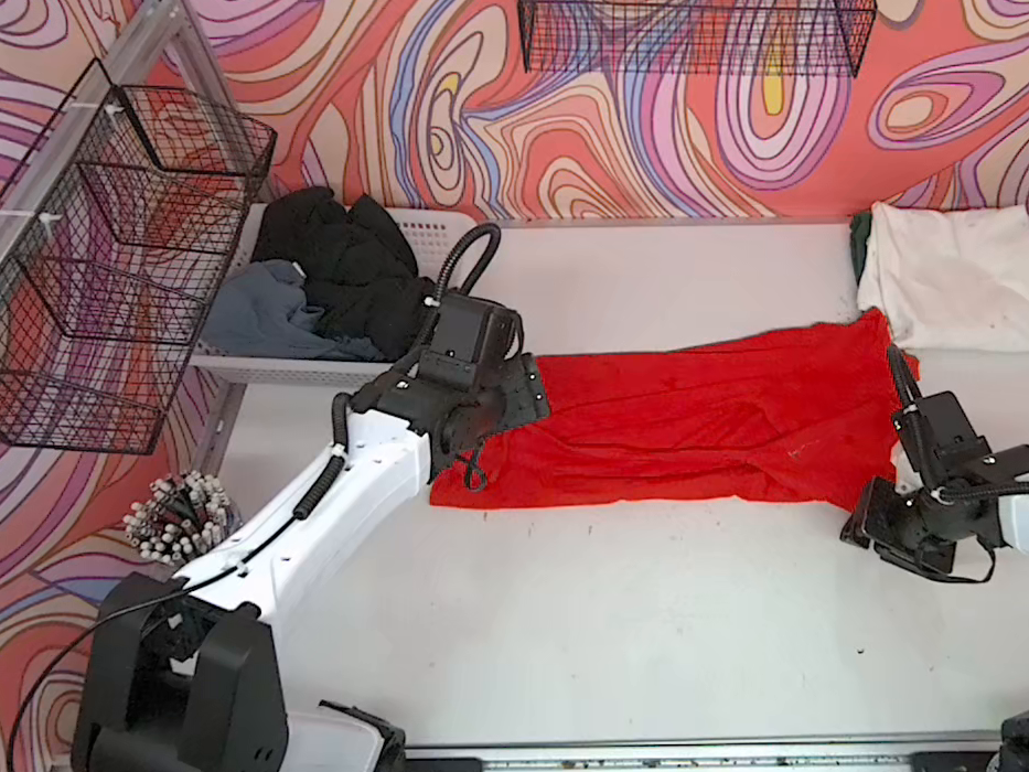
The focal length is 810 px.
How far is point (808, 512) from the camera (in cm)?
94.5
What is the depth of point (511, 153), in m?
1.196
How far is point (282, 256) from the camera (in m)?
1.104
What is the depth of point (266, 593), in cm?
44.3
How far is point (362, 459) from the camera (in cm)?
54.7
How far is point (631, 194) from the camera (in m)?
1.258
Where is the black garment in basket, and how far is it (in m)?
(365, 285), 1.005 m
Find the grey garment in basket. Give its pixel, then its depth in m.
(260, 312), 1.007 m
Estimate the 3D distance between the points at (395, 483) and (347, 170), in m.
0.773
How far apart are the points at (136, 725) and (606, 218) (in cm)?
95.5
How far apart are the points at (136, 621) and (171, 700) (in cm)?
6.0
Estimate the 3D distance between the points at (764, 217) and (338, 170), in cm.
65.7
